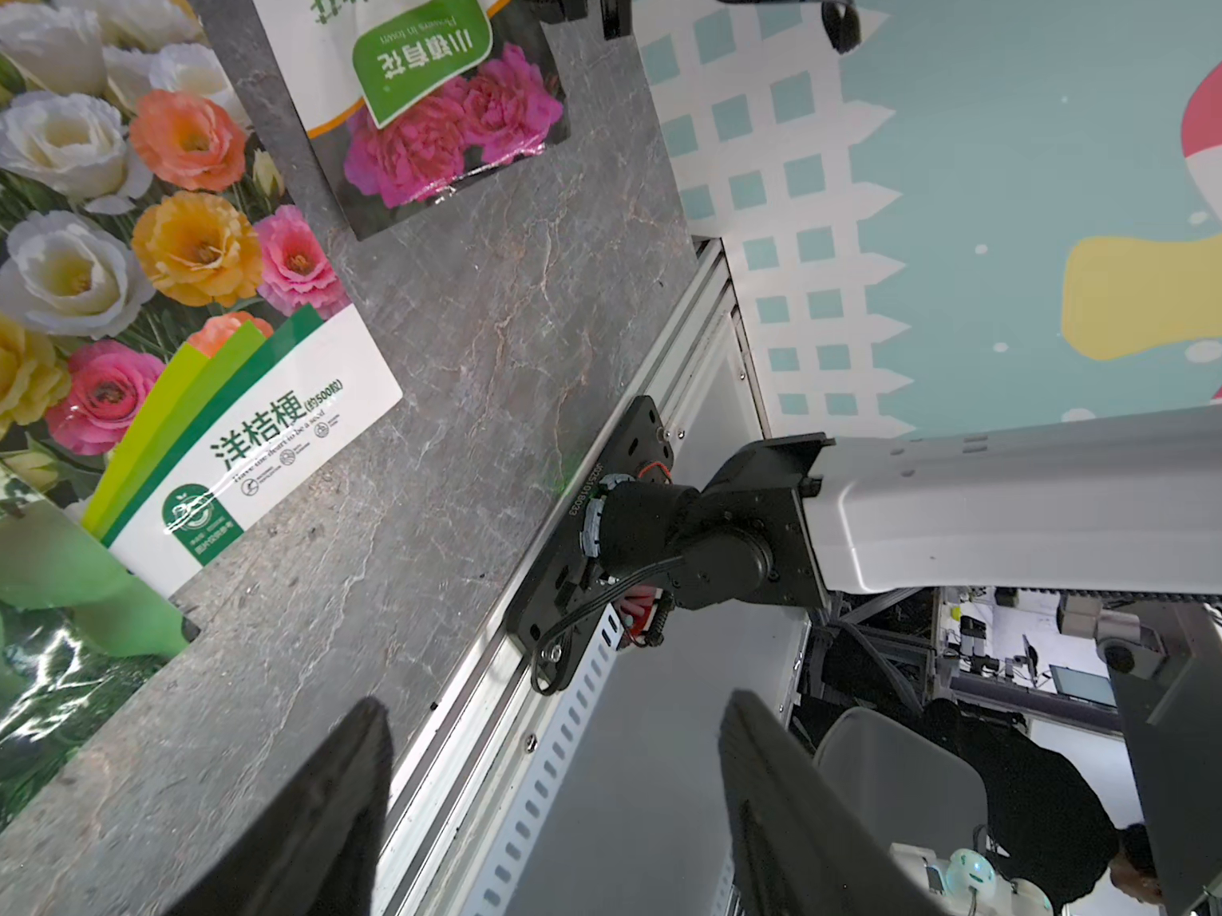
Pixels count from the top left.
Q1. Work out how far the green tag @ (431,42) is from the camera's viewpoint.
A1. 230 mm

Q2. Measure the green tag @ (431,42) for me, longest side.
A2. 62 mm

